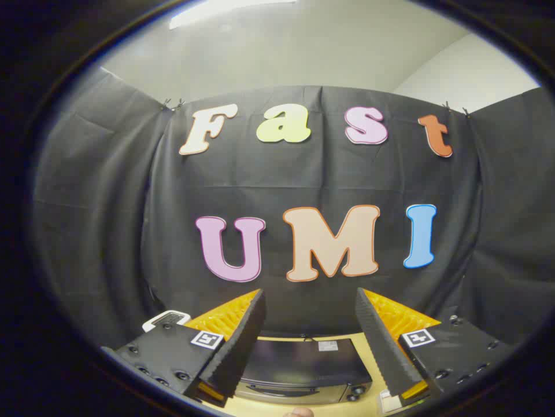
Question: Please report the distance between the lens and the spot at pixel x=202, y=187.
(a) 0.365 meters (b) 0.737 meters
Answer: b

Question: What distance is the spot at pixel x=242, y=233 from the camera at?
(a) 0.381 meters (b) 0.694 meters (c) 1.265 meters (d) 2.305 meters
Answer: b

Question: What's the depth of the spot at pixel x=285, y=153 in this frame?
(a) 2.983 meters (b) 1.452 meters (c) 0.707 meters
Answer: c

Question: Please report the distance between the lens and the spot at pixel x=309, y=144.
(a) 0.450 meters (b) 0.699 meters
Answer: b

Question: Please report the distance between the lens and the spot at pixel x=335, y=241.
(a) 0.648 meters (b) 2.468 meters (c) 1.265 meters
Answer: a

